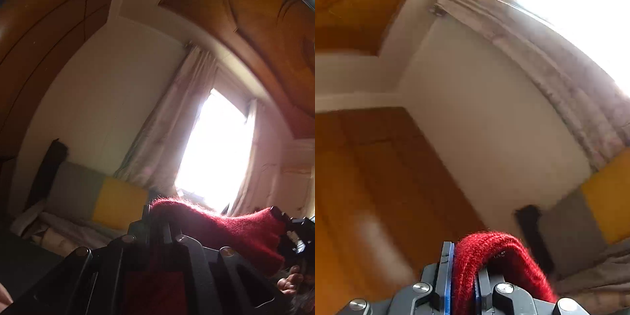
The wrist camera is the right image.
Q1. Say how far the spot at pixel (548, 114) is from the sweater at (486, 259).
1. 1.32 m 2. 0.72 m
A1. 1.

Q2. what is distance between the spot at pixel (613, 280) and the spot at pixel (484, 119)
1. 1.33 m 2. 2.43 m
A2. 1.

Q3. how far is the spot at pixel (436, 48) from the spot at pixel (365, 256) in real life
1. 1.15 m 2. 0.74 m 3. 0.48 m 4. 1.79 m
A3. 4.

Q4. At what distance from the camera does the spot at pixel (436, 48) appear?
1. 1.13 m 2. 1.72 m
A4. 2.

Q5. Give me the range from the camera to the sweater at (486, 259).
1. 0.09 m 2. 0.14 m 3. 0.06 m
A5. 1.

